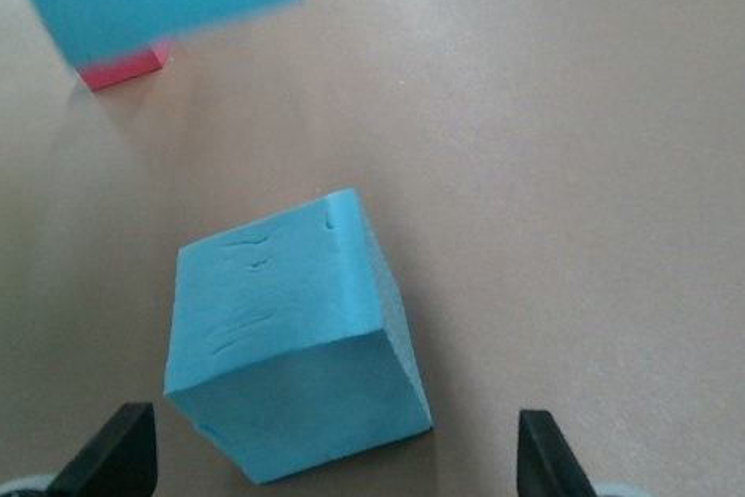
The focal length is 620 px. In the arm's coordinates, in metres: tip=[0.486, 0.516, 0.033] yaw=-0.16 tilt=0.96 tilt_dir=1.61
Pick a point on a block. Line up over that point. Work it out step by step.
Block: pixel (292, 368)
Going straight down, the gripper lands at: (386, 483)
Offset right in the image ≈ -0.011 m
Offset up in the image ≈ 0.012 m
Image right, in the arm's axes = (cos(yaw), sin(yaw)) = (cos(-0.16), sin(-0.16)) = (0.987, -0.159)
Image up, in the arm's axes = (-sin(yaw), cos(yaw)) = (0.159, 0.987)
Move = offset right · image right + offset up · image up = -0.011 · (0.987, -0.159) + 0.012 · (0.159, 0.987) = (-0.009, 0.014) m
Target = tip + move = (0.486, 0.516) + (-0.009, 0.014) = (0.477, 0.530) m
Length of the move = √((-0.009)² + 0.014²) = 0.017 m
Lined up already (within 0.02 m)? 0.017 < 0.02, so yes
